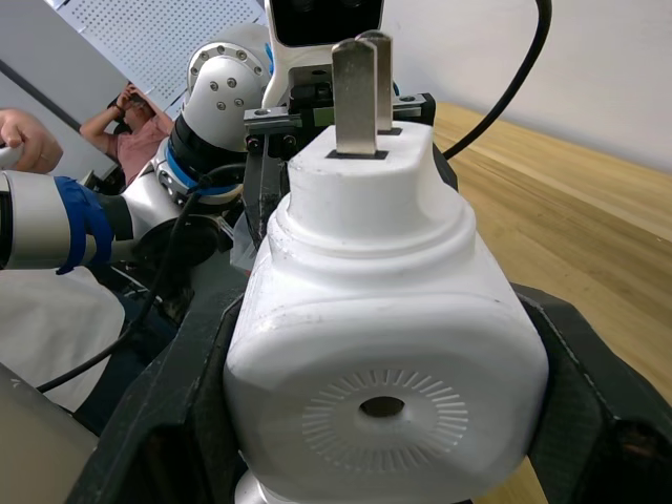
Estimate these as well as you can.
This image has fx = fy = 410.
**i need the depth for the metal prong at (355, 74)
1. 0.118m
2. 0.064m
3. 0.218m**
2

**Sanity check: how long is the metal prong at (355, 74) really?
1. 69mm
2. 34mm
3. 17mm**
3

